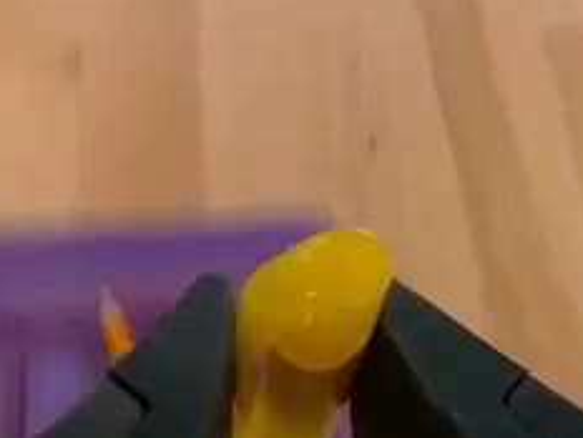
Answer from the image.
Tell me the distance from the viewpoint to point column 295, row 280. 8.7 centimetres.
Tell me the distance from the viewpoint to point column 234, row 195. 30.0 centimetres.
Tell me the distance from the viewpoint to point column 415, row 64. 33.7 centimetres.
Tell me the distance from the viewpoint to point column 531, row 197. 31.4 centimetres.
